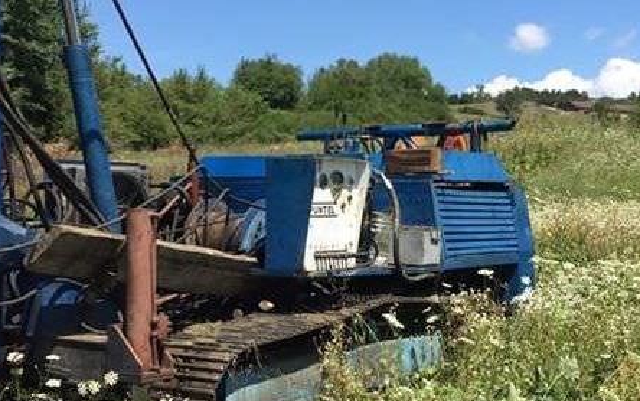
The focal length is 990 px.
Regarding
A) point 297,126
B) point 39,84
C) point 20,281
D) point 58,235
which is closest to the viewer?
point 58,235

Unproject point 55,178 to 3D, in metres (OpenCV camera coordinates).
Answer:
(-1.12, -0.10, 4.26)

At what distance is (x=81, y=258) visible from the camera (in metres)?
4.17

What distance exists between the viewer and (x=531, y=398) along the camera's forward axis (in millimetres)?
4662

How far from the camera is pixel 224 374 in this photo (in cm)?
435

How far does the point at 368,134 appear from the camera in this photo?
680 cm

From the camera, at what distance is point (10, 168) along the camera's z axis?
5.18 meters

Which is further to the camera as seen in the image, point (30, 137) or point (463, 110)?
point (463, 110)

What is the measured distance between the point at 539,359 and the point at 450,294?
98 centimetres

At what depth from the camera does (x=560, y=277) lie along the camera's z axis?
22.1ft

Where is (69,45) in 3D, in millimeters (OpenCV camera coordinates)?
(-1163, -721, 4653)

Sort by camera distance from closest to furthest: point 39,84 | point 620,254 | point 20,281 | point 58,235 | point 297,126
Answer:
point 58,235 → point 20,281 → point 620,254 → point 39,84 → point 297,126

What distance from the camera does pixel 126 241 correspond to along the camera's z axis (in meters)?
4.12

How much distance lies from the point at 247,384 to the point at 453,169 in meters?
2.21

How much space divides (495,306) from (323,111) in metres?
55.3

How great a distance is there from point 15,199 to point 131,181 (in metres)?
0.80

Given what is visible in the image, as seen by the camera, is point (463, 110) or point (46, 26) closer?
point (46, 26)

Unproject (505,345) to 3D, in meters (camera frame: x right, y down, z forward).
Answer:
(1.02, 0.79, 5.40)

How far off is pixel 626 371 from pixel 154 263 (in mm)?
2368

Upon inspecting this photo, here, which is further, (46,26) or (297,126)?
(297,126)

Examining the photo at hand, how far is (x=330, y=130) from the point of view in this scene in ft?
23.1

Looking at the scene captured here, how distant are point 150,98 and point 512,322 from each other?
122 ft

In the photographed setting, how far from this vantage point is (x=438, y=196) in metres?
5.86
